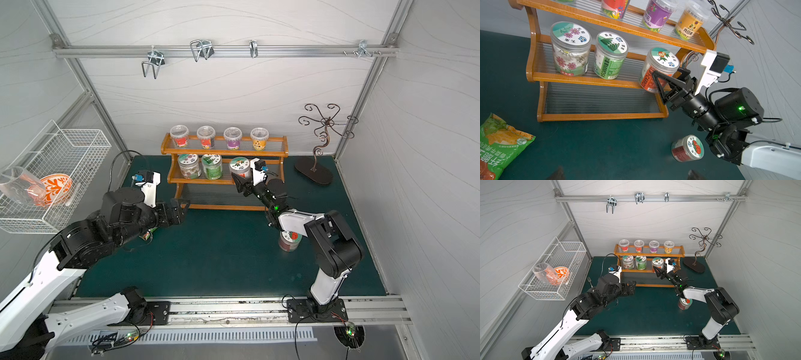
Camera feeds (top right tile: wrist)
[INFO] fingertip line-up move for the seed container near (661,67): 8.0 cm right and 3.4 cm up
[INFO] lateral move to align with the green snack packet near (489,153): 31.2 cm left
[INFO] the green snack packet near (489,153) along-axis distance ahead of gripper: 14.6 cm
[INFO] Euclidean distance to the red-lidded jar near (687,149) from fingertips: 42.2 cm
[INFO] remaining end effector advance to the seed container near (661,67): 23.7 cm
